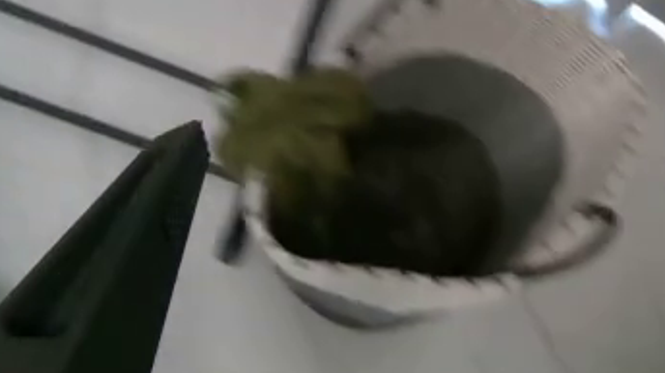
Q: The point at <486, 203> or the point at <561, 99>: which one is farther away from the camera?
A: The point at <486, 203>.
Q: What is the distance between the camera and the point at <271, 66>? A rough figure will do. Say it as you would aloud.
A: One hundred fifteen centimetres.
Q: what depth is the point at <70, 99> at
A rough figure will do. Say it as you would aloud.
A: One hundred five centimetres.
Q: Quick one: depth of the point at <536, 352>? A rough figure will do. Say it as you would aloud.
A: One hundred nine centimetres.
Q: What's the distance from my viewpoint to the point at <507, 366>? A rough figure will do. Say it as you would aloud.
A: One hundred seven centimetres.
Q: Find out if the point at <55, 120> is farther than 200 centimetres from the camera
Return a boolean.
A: False
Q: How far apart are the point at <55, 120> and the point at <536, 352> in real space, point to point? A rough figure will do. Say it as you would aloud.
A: Ninety centimetres.
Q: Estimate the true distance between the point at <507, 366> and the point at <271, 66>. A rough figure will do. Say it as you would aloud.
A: Sixty-eight centimetres.
